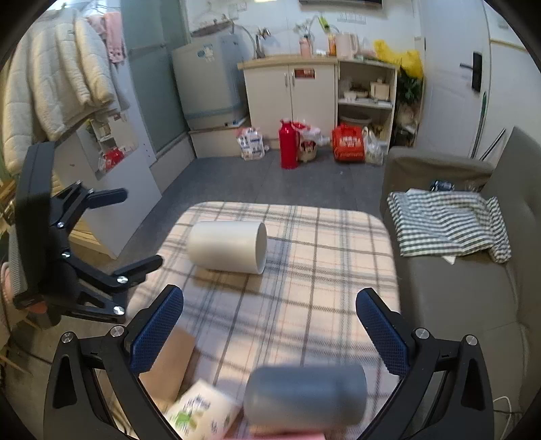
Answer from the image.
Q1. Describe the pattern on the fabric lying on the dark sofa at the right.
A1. a small check pattern

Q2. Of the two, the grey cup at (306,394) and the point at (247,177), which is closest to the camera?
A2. grey cup at (306,394)

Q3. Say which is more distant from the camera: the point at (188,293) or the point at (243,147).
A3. point at (243,147)

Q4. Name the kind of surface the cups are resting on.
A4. a light wood-look tabletop

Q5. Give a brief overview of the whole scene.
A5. A robot gripper's black fingers reach over a light tabletop holding several cup-like objects, with a black robotic arm at the left. Behind the table is a room with a grey floor, a dark sofa on the right, and a white cabinet at the back. Various household items sit on and around the cabinet, and a pale padded jacket hangs at the upper left.

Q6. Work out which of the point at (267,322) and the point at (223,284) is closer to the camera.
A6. point at (267,322)

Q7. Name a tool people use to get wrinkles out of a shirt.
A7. an iron

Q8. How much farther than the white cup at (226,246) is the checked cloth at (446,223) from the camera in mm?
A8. 256

